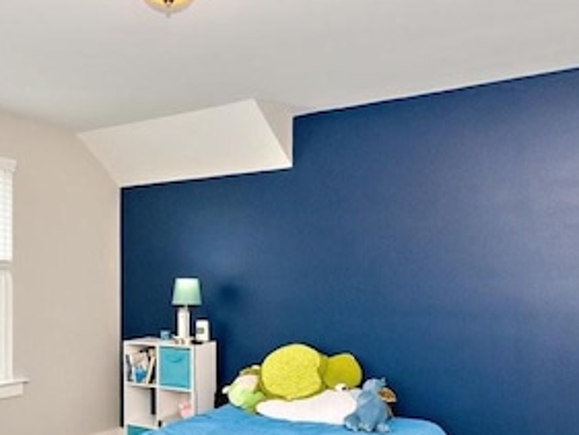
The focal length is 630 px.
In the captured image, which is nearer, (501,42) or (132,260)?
(501,42)

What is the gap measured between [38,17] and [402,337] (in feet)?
8.31

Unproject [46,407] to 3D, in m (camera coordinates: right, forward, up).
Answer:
(-1.64, 3.97, -1.28)

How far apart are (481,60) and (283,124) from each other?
121 cm

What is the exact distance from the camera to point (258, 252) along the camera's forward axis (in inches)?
165

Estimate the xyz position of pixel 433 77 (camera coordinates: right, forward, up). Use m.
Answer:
(0.72, 3.49, 0.71)

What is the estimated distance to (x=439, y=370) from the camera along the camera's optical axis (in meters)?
3.59

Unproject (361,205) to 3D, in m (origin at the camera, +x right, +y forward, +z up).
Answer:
(0.41, 3.89, 0.06)

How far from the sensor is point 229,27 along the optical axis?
2711 millimetres

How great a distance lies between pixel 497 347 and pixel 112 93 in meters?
2.50

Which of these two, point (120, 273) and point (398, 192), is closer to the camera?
point (398, 192)

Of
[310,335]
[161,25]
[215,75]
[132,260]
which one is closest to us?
[161,25]

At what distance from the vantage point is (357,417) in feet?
10.5

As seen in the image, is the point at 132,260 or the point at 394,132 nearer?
the point at 394,132

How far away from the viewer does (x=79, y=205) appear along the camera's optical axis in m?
4.36

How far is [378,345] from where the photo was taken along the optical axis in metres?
3.77

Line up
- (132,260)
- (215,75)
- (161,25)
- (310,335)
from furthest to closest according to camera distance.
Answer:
(132,260) → (310,335) → (215,75) → (161,25)

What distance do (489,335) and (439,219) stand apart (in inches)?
26.7

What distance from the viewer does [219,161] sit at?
423 centimetres

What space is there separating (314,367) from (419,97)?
1.64 metres

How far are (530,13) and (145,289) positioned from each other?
3.04 meters

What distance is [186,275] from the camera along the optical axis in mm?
4422

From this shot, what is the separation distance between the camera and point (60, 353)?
4.11m
